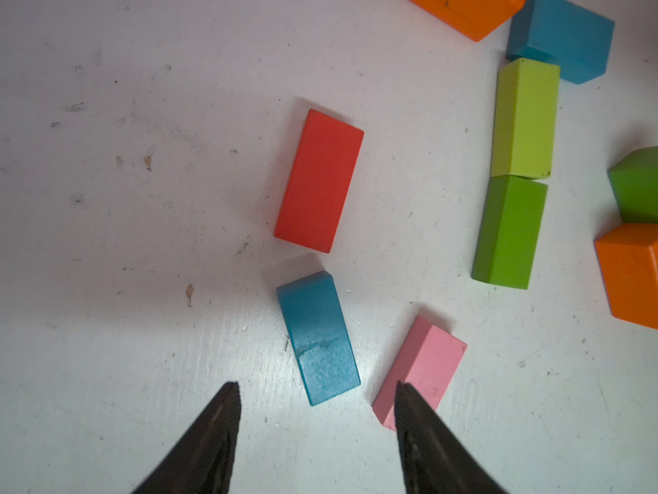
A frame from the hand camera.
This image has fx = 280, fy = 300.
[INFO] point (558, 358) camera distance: 20.5 centimetres.
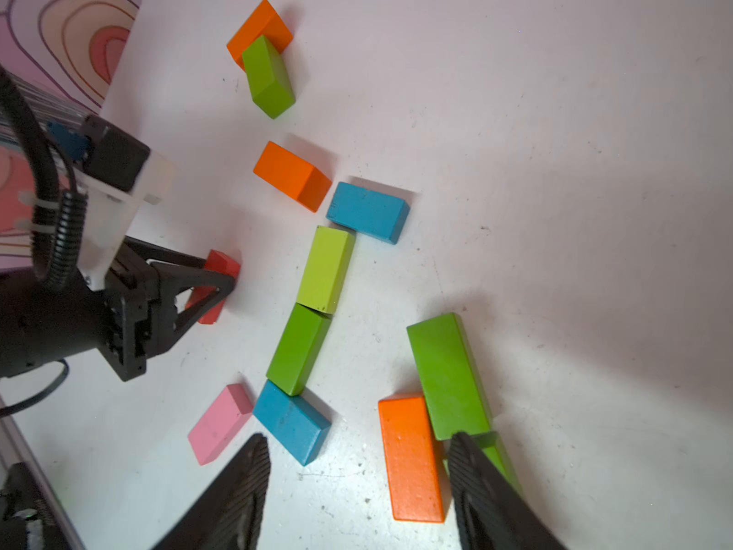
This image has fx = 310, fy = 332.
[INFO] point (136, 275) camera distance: 20.5 centimetres.
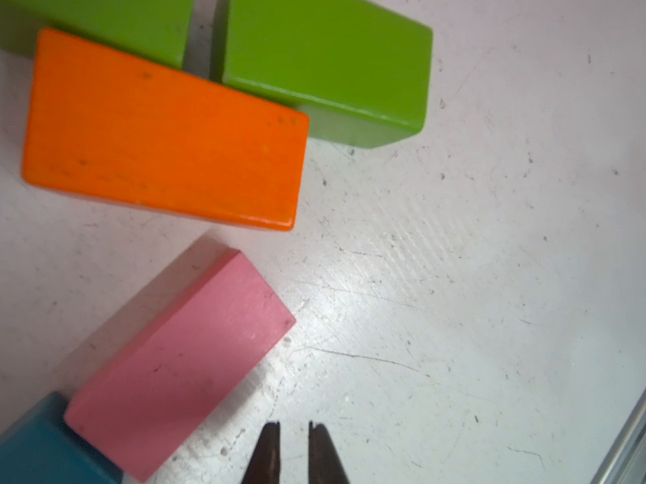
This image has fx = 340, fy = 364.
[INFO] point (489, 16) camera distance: 15.5 centimetres.
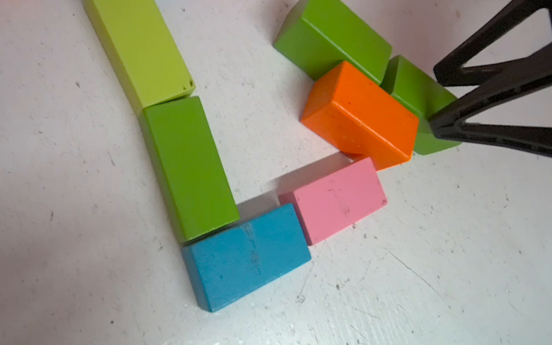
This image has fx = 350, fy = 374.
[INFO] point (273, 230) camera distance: 17.4 centimetres.
